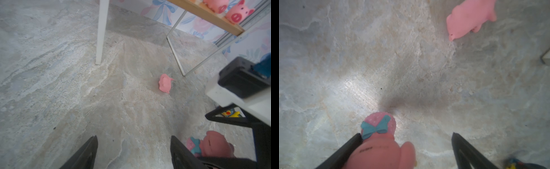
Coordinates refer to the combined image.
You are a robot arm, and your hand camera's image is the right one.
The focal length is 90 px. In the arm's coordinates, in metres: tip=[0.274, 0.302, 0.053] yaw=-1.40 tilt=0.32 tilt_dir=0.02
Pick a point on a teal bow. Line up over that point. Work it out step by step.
Teal bow: at (383, 127)
Spot straight below the gripper: (409, 138)
Error right in the picture ≈ -0.024 m
Error up in the picture ≈ 0.014 m
Picture right, in the arm's axes = (cos(yaw), sin(yaw)) = (cos(-1.40), sin(-1.40)) = (0.170, -0.985)
Picture up, in the arm's axes = (-sin(yaw), cos(yaw)) = (0.985, 0.170)
Move = error right × picture right + error up × picture up = -0.024 × (0.170, -0.985) + 0.014 × (0.985, 0.170) = (0.010, 0.026) m
Target = tip + move = (0.274, 0.302) + (0.010, 0.026) = (0.284, 0.328) m
Distance to move = √(0.010² + 0.026²) = 0.028 m
Lined up to begin with (within 0.02 m)? 0.028 ≥ 0.02, so no
